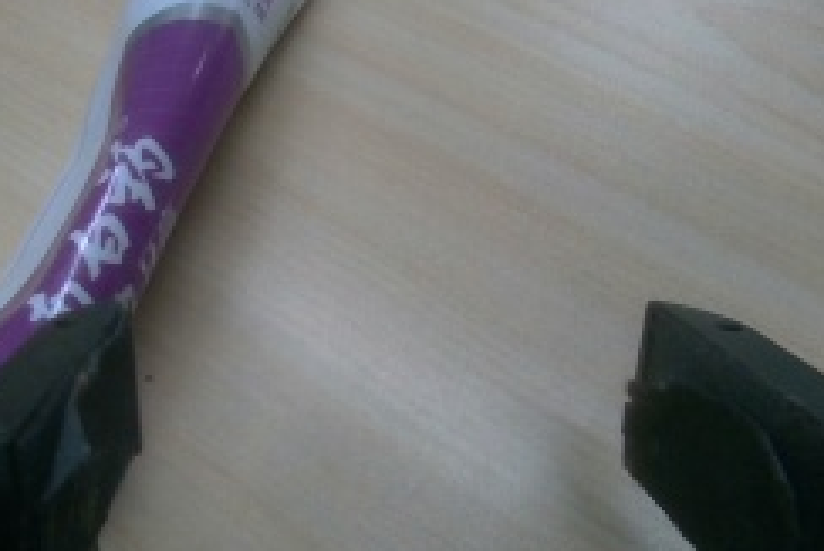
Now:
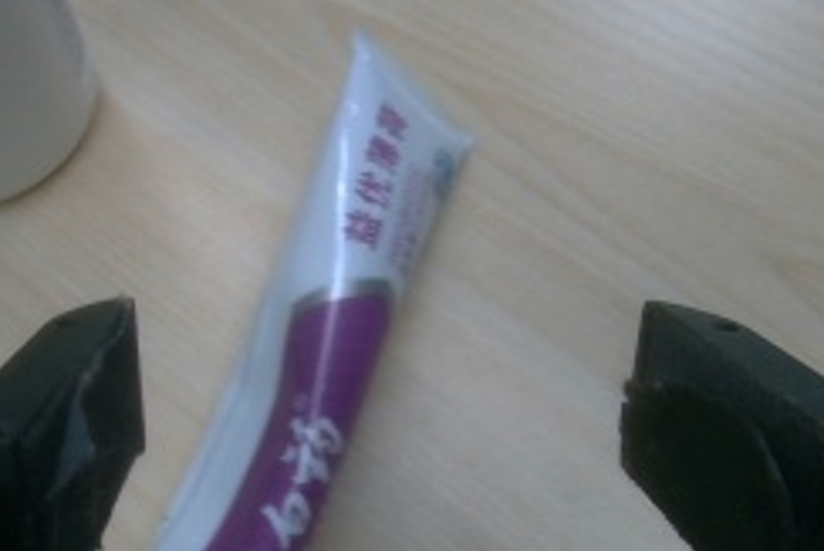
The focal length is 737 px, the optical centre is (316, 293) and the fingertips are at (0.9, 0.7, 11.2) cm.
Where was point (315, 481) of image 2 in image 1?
[136, 206]
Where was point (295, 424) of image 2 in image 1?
[114, 146]
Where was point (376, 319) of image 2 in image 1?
[227, 53]
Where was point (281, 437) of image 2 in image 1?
[102, 165]
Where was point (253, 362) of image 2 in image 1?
[90, 124]
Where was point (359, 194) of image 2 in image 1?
out of view
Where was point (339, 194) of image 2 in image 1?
out of view
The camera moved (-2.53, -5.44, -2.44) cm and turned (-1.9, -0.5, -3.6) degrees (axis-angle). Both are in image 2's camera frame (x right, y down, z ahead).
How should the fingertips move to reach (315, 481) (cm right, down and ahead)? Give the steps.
In image 1: (136, 206)
Lens distortion: small
Without the rotation = (136, 206) rotated by (1.9, 0.5, 3.6) degrees = (149, 170)
Parallax in y = 170 - 481 = -311 px
Pixels from centre = 170 - 293 = -123 px
Depth = (focal length * move down - pixels from centre * move ahead) / parallax = (737 * (-5.44) - (-123) * (-2.44)) / (-311) = (-4009.28 - 300.12) / (-311) = -4309.4 / (-311) = 13.9 cm
Right of the camera = (x - centre x) * depth / focal length = (315 - 316) * 13.9 / 737 = 0.0 cm
Down from the camera = (y - centre y) * depth / focal length = (481 - 293) * 13.9 / 737 = 3.5 cm
Offset = (right, down, depth) - fingertips = (0.0, 3.5, 13.9) - (0.9, 0.7, 11.2) = (-0.9, 2.8, 2.7) cm
Between the fingers? no
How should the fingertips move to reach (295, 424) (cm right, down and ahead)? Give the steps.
In image 1: (114, 146)
Lens distortion: small
Without the rotation = (114, 146) rotated by (1.9, 0.5, 3.6) degrees = (130, 108)
Parallax in y = 108 - 424 = -316 px
Pixels from centre = 108 - 293 = -185 px
Depth = (focal length * move down - pixels from centre * move ahead) / parallax = (737 * (-5.44) - (-185) * (-2.44)) / (-316) = (-4009.28 - 451.4) / (-316) = -4460.68 / (-316) = 14.1 cm
Right of the camera = (x - centre x) * depth / focal length = (295 - 316) * 14.1 / 737 = -0.4 cm
Down from the camera = (y - centre y) * depth / focal length = (424 - 293) * 14.1 / 737 = 2.5 cm
Offset = (right, down, depth) - fingertips = (-0.4, 2.5, 14.1) - (0.9, 0.7, 11.2) = (-1.3, 1.8, 2.9) cm
Between the fingers? no
